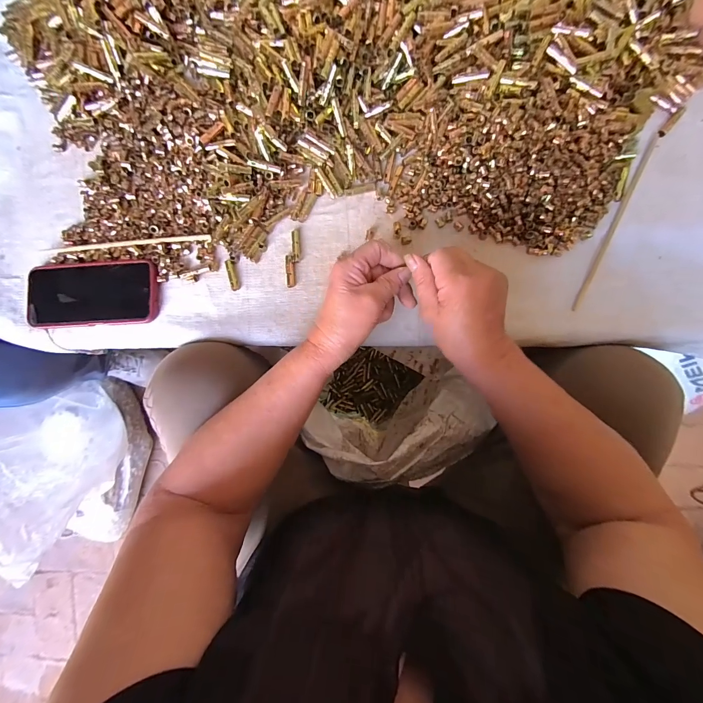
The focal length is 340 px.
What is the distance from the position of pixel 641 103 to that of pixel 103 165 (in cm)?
63.9

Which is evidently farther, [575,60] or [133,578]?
[575,60]

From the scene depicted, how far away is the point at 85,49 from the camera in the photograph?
1.346 ft

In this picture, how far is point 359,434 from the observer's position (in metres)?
0.636

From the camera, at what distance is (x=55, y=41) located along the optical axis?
1.379ft

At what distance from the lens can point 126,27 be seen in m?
0.401

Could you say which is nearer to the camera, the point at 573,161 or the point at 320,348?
the point at 320,348

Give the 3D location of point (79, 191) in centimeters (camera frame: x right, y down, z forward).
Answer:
(-34.6, -20.4, 43.2)

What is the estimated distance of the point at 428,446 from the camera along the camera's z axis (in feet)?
1.425

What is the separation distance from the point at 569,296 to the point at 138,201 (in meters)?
0.543

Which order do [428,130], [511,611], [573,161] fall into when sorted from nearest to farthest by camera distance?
[511,611]
[573,161]
[428,130]

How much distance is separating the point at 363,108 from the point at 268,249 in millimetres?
207

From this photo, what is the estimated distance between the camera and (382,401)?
30.50 inches

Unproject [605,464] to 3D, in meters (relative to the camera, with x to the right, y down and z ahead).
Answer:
(0.227, 0.102, 0.304)

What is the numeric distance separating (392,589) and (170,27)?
25.83 inches

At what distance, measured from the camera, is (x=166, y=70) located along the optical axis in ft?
1.380

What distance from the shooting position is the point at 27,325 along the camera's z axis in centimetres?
43.2

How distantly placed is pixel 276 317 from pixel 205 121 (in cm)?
26.4

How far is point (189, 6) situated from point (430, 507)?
2.181ft

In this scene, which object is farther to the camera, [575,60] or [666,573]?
[575,60]

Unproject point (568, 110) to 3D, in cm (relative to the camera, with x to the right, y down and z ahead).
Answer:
(23.3, -25.9, 36.5)

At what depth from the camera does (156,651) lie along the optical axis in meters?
0.207

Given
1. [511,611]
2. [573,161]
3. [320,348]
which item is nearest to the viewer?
[511,611]
